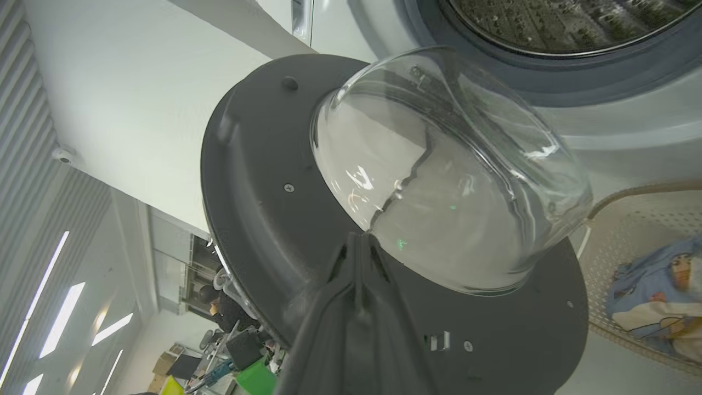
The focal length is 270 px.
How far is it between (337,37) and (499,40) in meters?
0.254

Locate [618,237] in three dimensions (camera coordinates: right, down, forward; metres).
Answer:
(0.435, 0.069, 0.429)

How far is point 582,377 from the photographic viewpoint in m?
0.445

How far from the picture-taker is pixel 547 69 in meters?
0.353

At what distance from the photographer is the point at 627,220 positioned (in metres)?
0.427

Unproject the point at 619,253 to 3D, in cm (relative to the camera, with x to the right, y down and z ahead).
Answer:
(43.6, 9.4, 42.8)

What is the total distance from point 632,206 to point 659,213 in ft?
0.145

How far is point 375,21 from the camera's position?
1.335 feet

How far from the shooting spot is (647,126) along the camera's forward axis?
33.6cm

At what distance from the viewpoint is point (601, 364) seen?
432 mm

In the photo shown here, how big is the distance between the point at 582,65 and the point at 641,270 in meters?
0.322

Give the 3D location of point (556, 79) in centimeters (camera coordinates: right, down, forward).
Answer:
(26.7, -15.1, 34.8)

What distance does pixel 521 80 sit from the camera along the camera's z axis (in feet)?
1.226

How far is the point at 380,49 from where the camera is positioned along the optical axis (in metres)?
0.449

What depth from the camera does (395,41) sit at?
1.385 feet
